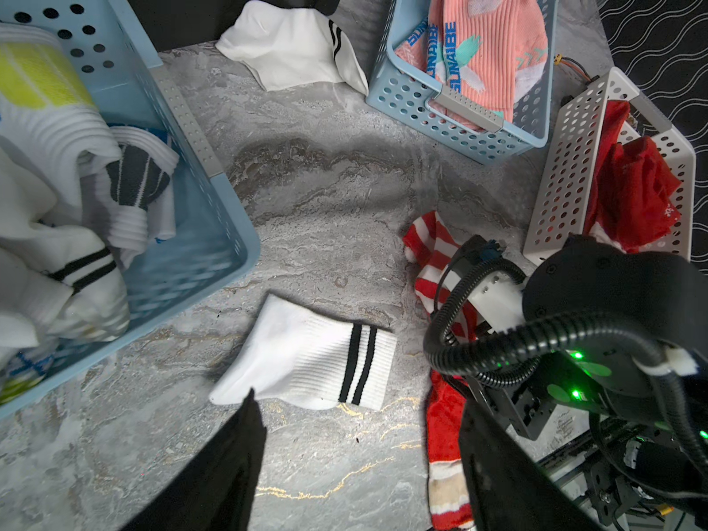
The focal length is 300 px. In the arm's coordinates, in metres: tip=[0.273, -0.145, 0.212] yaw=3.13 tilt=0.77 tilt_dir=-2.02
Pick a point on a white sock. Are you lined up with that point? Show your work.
White sock: pixel (312, 360)
Going straight down, the gripper lands at: (284, 356)
Gap right in the image ≈ 0.026 m
Gap up in the image ≈ -0.004 m
Image right, in the arm's axes = (cos(yaw), sin(yaw)) = (cos(3.13), sin(3.13)) = (-1.000, 0.012)
Image up, in the arm's axes = (-sin(yaw), cos(yaw)) = (-0.012, -1.000)
Move = gap right · image right + gap up · image up = 0.026 · (-1.000, 0.012) + (-0.004) · (-0.012, -1.000) = (-0.026, 0.004) m
Goal = tip + move = (0.273, -0.145) + (-0.026, 0.004) = (0.247, -0.141) m
Distance to move = √((-0.026)² + 0.004²) = 0.026 m
Lined up (within 0.02 m)? 0.026 ≥ 0.02, so no
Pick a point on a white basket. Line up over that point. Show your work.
White basket: pixel (565, 181)
Going straight down, the gripper lands at: (284, 356)
Gap right in the image ≈ 0.350 m
Gap up in the image ≈ 0.197 m
Image right, in the arm's axes = (cos(yaw), sin(yaw)) = (cos(3.13), sin(3.13)) = (-1.000, 0.012)
Image up, in the arm's axes = (-sin(yaw), cos(yaw)) = (-0.012, -1.000)
Move = gap right · image right + gap up · image up = 0.350 · (-1.000, 0.012) + 0.197 · (-0.012, -1.000) = (-0.352, -0.193) m
Goal = tip + move = (0.273, -0.145) + (-0.352, -0.193) = (-0.079, -0.338) m
Distance to move = √((-0.352)² + (-0.193)²) = 0.401 m
Lined up before the move (within 0.02 m)? 0.401 ≥ 0.02, so no
